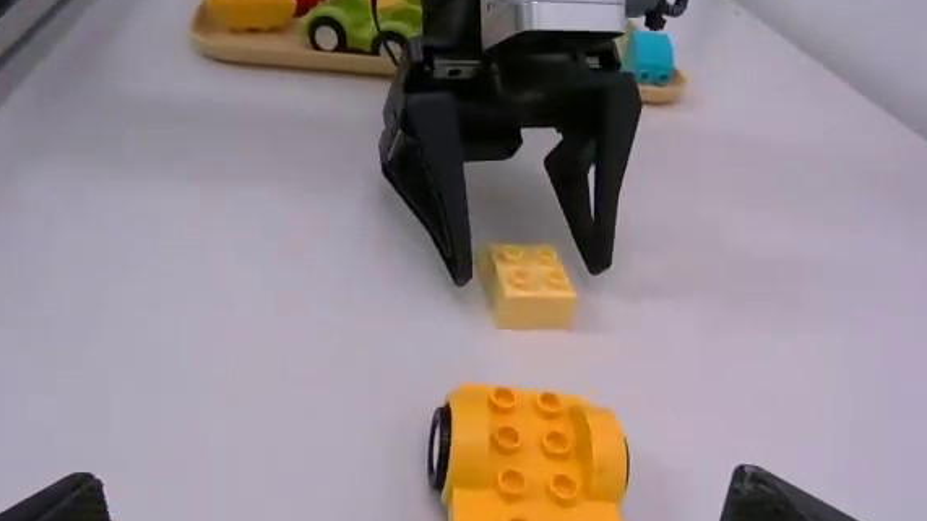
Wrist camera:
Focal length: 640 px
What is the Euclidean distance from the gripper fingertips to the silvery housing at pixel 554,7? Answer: The separation between the fingertips and the silvery housing at pixel 554,7 measures 0.180 m.
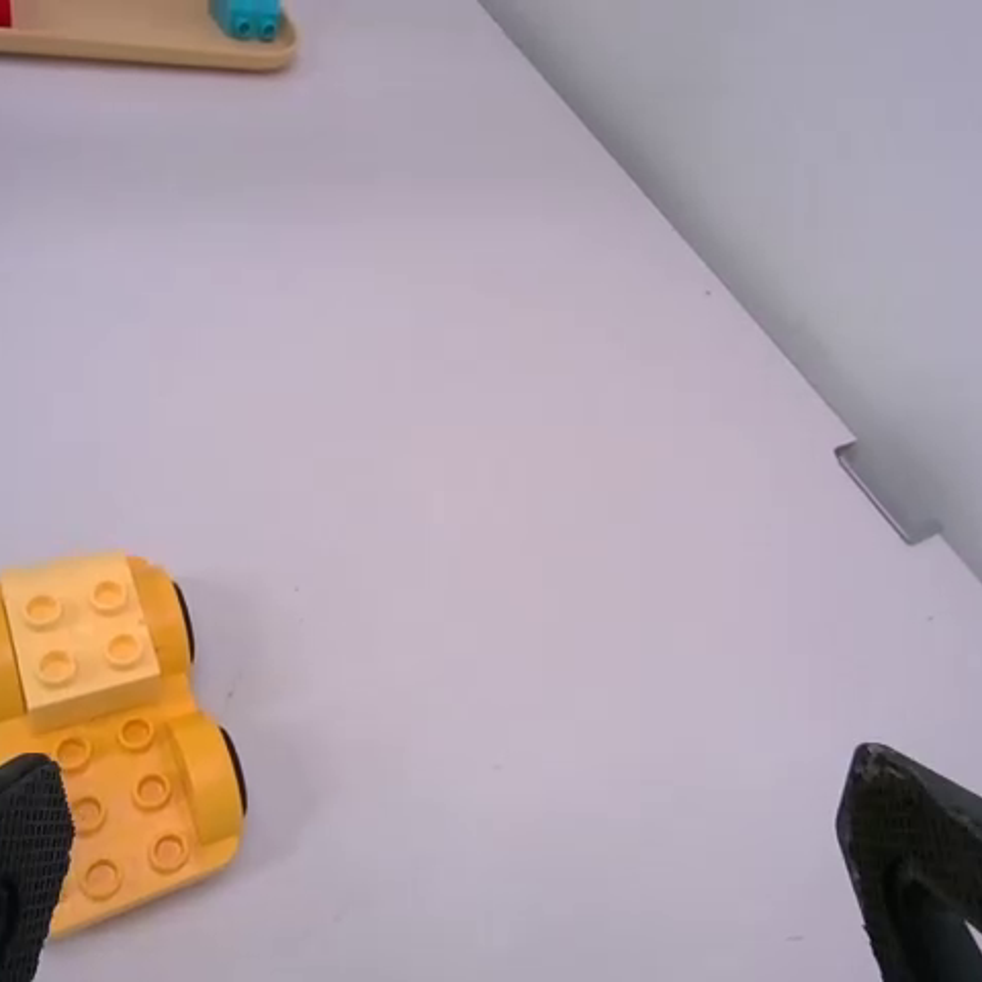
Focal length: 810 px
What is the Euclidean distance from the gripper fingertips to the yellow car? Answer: The separation between the fingertips and the yellow car measures 0.149 m.
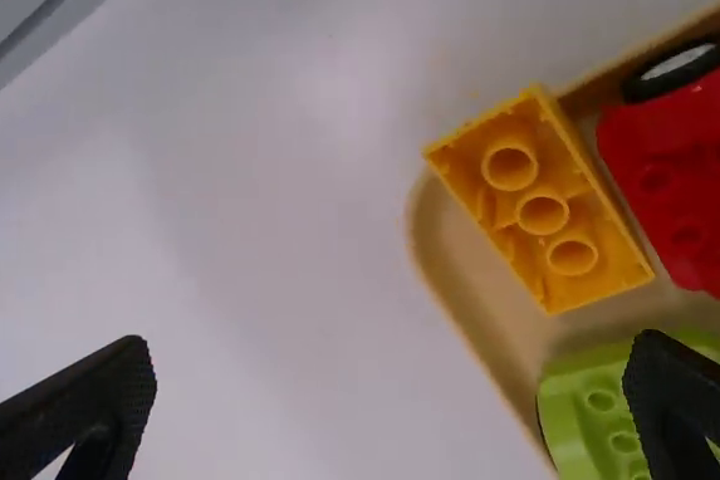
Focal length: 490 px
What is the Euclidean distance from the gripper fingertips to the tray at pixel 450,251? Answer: The separation between the fingertips and the tray at pixel 450,251 measures 0.070 m.
